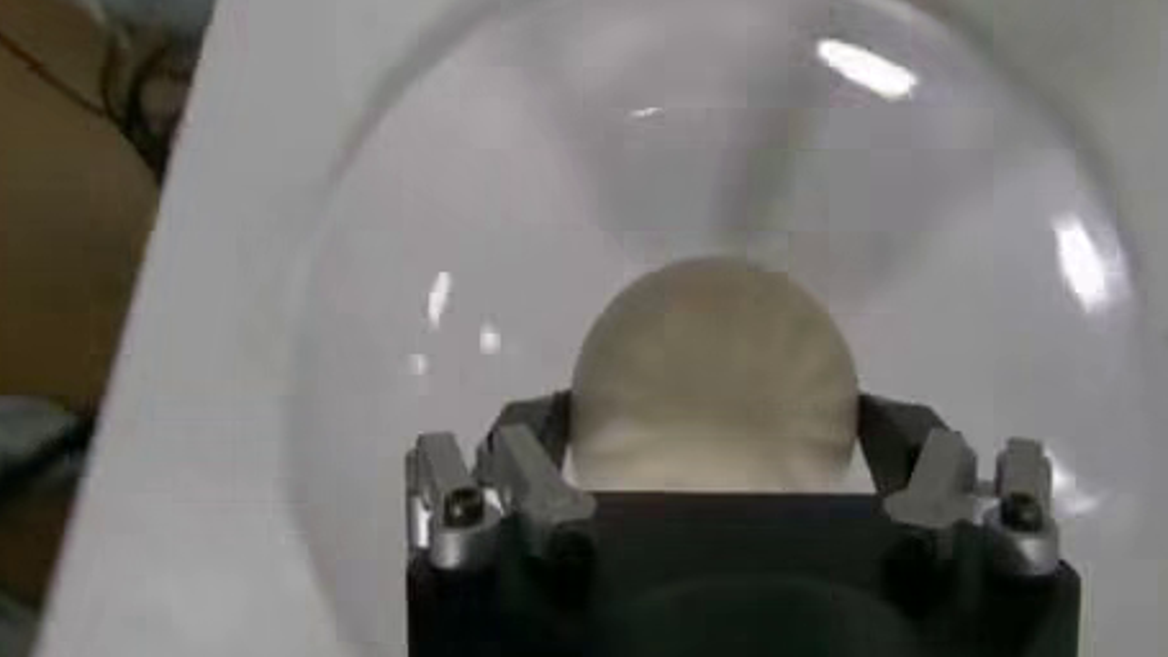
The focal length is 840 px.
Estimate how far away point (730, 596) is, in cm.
13.4
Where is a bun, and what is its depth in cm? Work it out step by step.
Pixel: (714, 378)
Endpoints: (573, 374), (856, 374)
Apparent size = 856 - 573 = 283 px
Actual size ~ 7.6 cm
Distance from the camera = focal length * actual size / apparent size = 840 * 7.6 / 283 = 22.6 cm
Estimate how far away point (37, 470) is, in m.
0.69
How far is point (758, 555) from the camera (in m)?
0.15
